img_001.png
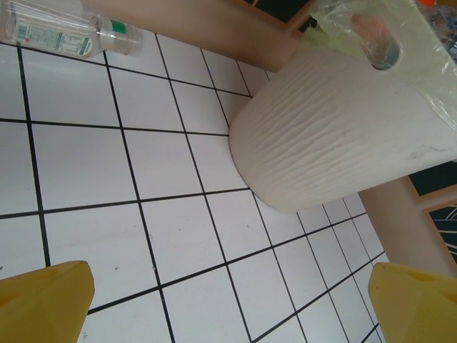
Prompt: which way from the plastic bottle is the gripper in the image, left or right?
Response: right

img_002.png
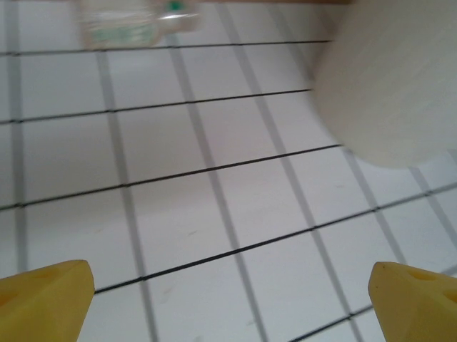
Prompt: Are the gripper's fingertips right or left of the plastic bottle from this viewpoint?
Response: right

